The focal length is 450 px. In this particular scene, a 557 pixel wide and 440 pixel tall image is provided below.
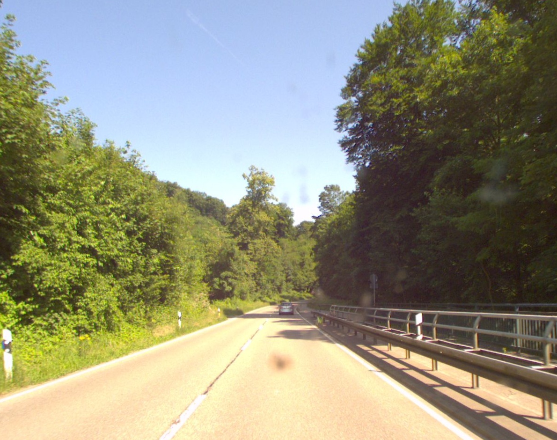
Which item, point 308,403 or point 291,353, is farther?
point 291,353

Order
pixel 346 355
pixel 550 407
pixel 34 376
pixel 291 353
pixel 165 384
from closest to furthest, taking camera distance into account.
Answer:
pixel 550 407 < pixel 165 384 < pixel 34 376 < pixel 346 355 < pixel 291 353

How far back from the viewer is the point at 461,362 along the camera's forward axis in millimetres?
6746

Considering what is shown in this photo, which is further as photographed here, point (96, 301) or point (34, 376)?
point (96, 301)

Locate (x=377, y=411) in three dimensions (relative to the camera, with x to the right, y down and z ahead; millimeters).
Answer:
(1410, 2683, 6116)

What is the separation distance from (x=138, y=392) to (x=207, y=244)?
6324 centimetres

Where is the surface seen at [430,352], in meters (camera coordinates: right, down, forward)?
(2.81, 2.42, 8.16)

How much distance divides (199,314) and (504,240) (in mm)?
22228

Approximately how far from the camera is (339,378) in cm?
878

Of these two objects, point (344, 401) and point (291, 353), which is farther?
point (291, 353)

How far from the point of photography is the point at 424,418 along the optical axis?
18.2 ft

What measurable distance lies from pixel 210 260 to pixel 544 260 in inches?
2016

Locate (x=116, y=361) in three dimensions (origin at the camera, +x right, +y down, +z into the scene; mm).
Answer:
(-4501, 3848, 12008)

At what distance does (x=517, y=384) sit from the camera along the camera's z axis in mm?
5081

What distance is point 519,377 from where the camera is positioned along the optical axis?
511 centimetres

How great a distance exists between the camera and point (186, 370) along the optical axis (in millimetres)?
10349

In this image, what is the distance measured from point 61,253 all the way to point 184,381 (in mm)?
6899

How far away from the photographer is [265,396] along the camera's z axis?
715 cm

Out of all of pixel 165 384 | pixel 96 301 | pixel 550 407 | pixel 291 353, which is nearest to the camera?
pixel 550 407

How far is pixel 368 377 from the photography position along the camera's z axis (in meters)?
8.88

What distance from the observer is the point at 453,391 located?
6905 millimetres

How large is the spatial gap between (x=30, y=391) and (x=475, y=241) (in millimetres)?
21718

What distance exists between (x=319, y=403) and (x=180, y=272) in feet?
69.1
